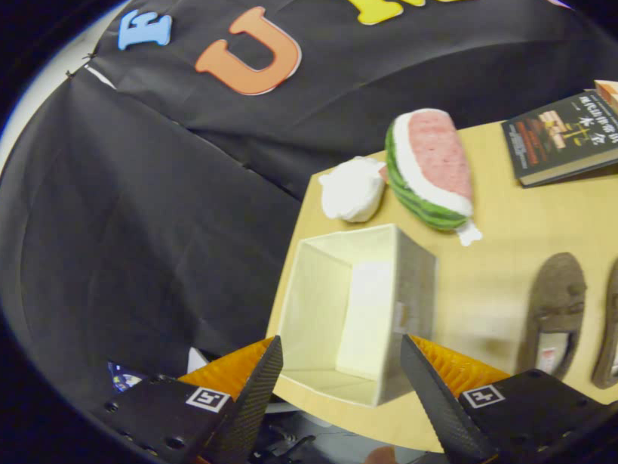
Input: Camera distance of the point at x=480, y=383? (in cm)
Output: around 6.3 cm
Input: Let me know the depth of the point at x=216, y=249. (in cm)
Output: around 96.2 cm
Input: Depth-wise, the point at x=348, y=237 or the point at x=201, y=324: which comes first?
Output: the point at x=348, y=237
